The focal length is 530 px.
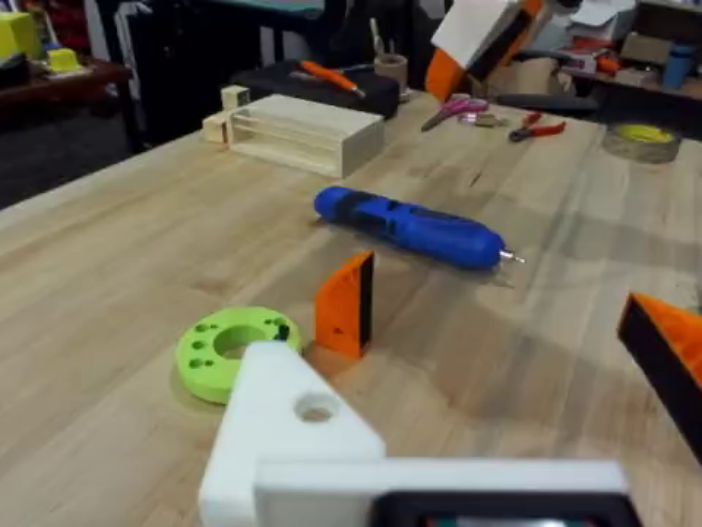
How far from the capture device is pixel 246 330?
0.409 meters

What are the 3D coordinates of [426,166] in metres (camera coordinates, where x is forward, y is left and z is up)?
(0.723, -0.103, 0.133)

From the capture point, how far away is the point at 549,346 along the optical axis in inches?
16.51

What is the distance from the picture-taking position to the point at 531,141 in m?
0.805

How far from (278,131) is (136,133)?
2.073 meters

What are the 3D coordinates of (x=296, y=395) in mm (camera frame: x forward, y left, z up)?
(138, 14, -34)

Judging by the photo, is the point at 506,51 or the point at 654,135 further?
the point at 654,135

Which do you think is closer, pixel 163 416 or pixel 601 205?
pixel 163 416

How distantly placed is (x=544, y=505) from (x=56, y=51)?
1.707 metres

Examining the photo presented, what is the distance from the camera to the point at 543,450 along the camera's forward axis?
1.103 feet

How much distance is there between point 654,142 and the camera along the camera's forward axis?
729 millimetres

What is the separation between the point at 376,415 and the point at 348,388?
31mm

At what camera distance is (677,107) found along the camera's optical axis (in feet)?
6.258

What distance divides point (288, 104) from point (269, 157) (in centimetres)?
9.4

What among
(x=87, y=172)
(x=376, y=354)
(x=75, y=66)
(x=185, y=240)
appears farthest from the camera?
(x=87, y=172)

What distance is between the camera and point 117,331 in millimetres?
433

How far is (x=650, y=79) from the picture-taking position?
6.377 ft

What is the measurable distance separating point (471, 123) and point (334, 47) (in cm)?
80.1

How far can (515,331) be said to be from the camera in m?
0.435

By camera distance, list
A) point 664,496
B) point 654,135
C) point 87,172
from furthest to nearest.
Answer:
point 87,172, point 654,135, point 664,496

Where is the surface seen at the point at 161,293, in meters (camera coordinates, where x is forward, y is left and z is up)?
(0.475, 0.164, -0.026)

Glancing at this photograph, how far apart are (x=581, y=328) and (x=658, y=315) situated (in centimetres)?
28.6

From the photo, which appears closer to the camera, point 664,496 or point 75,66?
point 664,496
